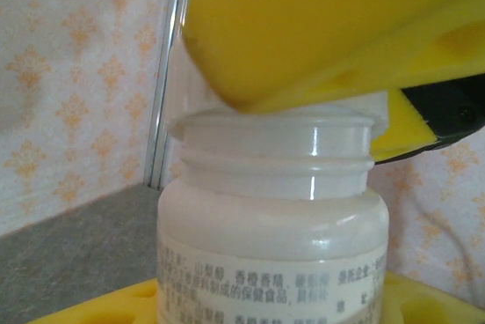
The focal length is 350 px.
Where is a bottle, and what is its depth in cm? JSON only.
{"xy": [275, 209], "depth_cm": 5.7}
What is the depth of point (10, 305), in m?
0.356
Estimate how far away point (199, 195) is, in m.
0.061
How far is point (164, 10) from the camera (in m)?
0.642
